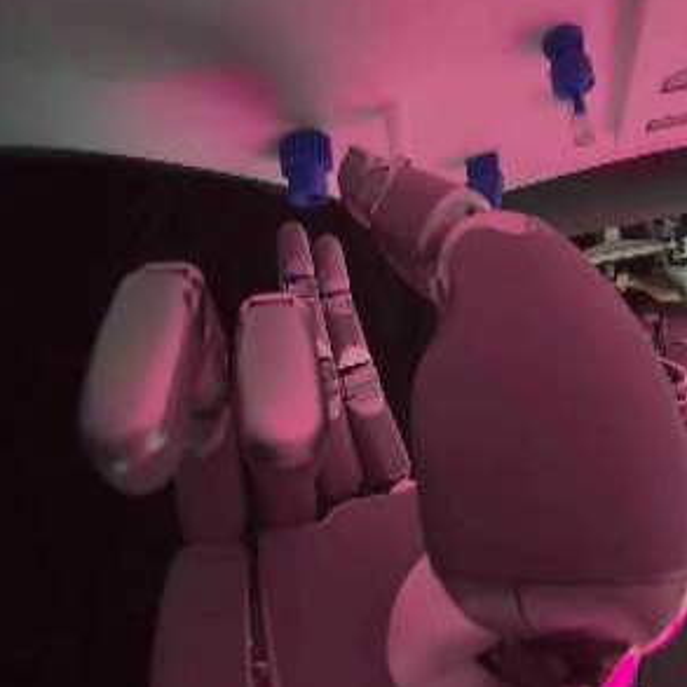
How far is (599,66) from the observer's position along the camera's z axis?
0.07 m

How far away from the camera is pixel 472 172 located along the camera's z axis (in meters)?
0.15

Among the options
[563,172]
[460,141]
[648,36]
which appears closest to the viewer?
[648,36]

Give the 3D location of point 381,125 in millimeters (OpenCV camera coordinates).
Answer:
(13, -70, 115)

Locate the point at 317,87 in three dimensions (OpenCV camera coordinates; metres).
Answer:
(-0.011, -0.064, 0.089)

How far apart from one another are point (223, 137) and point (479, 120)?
0.10 metres

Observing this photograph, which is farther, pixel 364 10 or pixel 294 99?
pixel 294 99

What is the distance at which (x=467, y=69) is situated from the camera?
0.08m

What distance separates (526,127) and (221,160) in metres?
0.14

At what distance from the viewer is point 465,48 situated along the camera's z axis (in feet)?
0.24

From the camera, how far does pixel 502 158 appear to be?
0.15 metres

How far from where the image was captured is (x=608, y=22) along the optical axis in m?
0.05

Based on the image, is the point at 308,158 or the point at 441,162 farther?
the point at 441,162

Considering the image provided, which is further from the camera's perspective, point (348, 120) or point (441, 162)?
point (441, 162)

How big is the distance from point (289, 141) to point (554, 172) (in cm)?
17.9

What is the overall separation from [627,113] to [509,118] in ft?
0.18

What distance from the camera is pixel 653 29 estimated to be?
3.9 cm

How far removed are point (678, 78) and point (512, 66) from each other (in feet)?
0.22

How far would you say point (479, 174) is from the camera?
145 millimetres

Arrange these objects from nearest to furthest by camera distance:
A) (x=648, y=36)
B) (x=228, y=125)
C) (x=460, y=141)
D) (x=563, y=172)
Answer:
1. (x=648, y=36)
2. (x=228, y=125)
3. (x=460, y=141)
4. (x=563, y=172)

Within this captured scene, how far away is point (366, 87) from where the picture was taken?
9.1cm

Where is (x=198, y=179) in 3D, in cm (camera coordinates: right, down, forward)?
(-6.7, -5.6, 12.9)

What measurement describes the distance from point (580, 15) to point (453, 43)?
0.128ft
